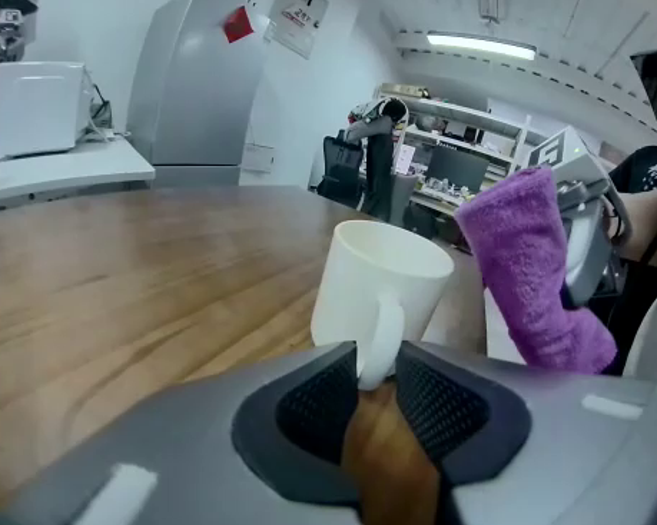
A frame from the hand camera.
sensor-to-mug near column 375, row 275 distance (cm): 12.9
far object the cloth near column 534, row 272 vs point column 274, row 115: point column 274, row 115
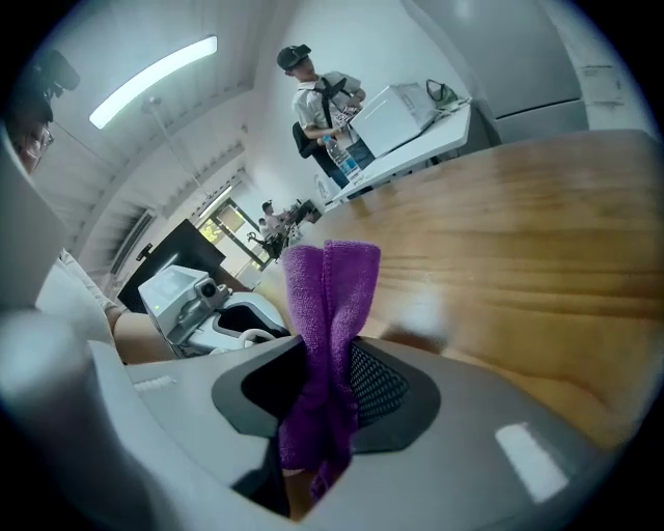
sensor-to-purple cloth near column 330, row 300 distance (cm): 10.2
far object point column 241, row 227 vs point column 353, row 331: point column 241, row 227
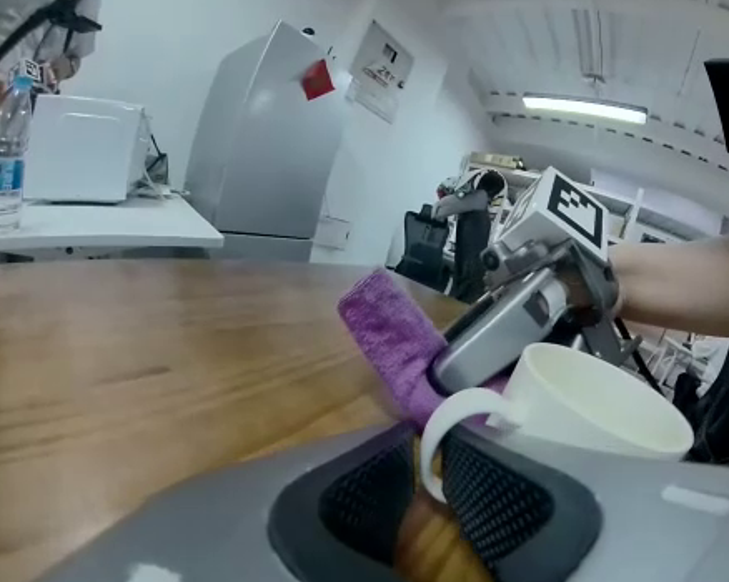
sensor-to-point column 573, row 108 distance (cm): 158.5
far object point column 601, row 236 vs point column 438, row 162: point column 438, row 162
